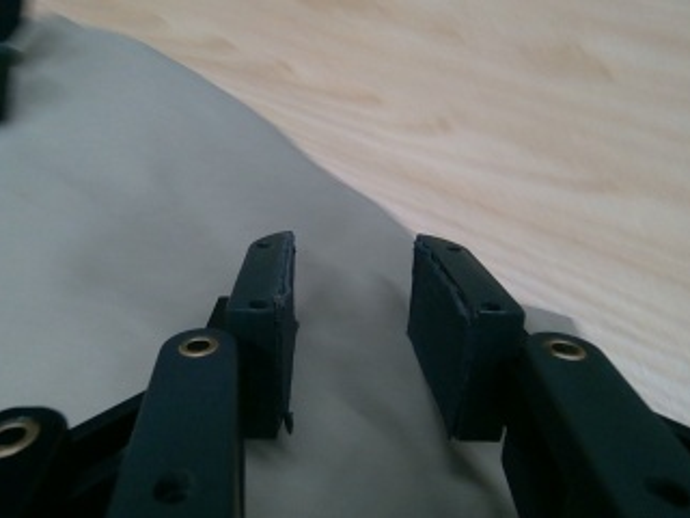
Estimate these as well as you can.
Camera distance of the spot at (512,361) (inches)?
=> 2.9 in.
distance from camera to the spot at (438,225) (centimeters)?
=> 17.0 cm.
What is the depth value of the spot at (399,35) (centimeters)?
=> 23.0 cm.
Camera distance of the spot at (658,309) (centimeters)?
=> 15.0 cm.
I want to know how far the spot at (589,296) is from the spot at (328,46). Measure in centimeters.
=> 16.2 cm.
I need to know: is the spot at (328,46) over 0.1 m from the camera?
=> Yes.
